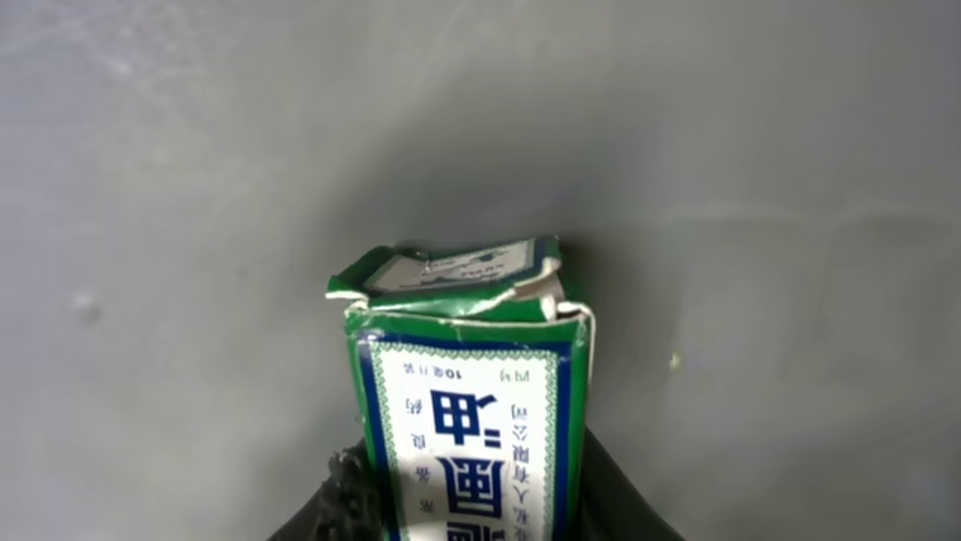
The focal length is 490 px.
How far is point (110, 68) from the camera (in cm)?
7.5
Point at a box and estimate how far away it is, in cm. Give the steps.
Location: (469, 328)
Opposite edges: (359, 399), (587, 386)
Size in pixels = √((587 - 359)² + (399 - 386)²) = 228 px
True size ≈ 3.1 cm
Distance from the camera = focal length × true size / size in pixels = 490 × 3.1 / 228 = 6.7 cm
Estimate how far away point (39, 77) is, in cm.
7.6
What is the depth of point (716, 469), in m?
0.10
